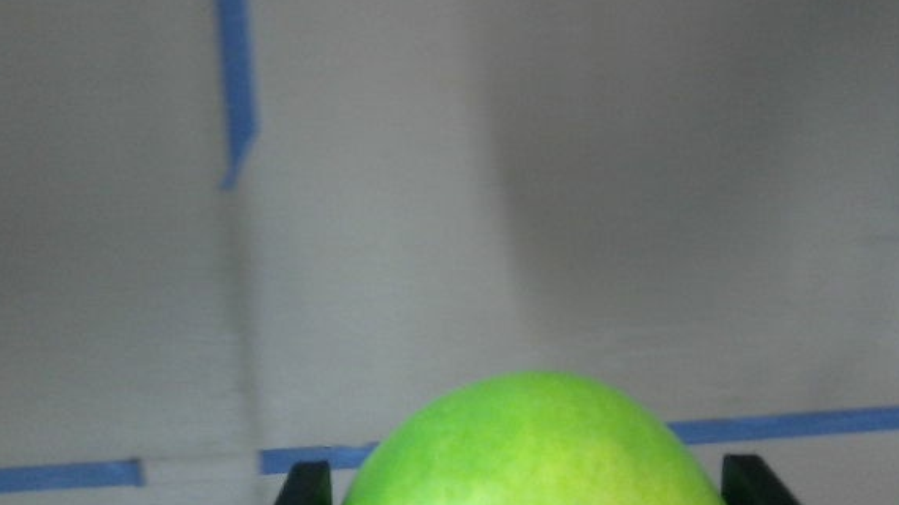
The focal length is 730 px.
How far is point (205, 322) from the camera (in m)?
0.247
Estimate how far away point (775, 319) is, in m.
0.254
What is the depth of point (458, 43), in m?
0.228
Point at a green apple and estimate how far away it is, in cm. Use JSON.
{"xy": [533, 483], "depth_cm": 12.9}
